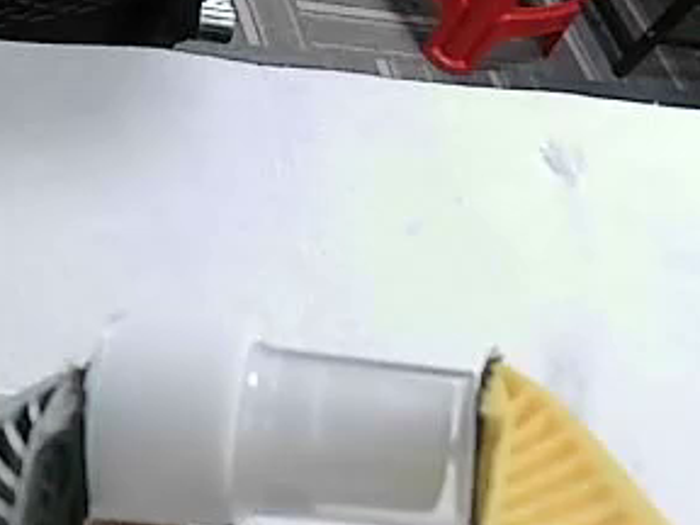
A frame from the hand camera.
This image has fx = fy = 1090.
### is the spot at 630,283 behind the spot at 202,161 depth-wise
yes

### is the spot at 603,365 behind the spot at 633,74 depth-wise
no

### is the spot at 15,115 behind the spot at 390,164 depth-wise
no

